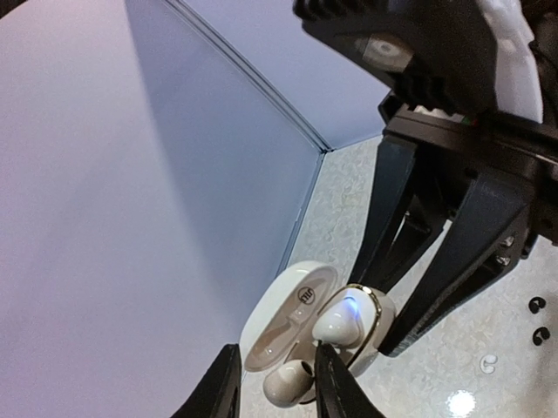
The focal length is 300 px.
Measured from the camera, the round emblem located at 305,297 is 10.2 centimeters away.
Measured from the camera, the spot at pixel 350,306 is 9.6 centimeters away.
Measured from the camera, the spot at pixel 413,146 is 10.9 centimeters away.
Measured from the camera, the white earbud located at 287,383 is 9.1 centimeters away.
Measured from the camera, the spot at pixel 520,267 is 34.3 centimeters away.
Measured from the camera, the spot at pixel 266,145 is 84.7 centimeters away.
